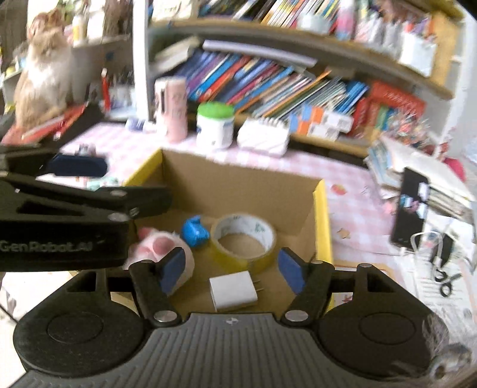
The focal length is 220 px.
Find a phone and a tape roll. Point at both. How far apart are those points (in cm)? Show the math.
Phone: pixel (411, 214), depth ≈ 33.0 cm
Tape roll: pixel (254, 226), depth ≈ 33.1 cm
Difference across the image ≈ 32.0 cm
Depth difference = 33.1 - 33.0 = 0.1 cm
Distance = √(difference across the image² + depth difference²) = √(32.0² + 0.1²) = 32.0 cm
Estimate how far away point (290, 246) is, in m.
0.341
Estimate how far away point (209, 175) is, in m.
0.320
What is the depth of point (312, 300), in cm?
6.4
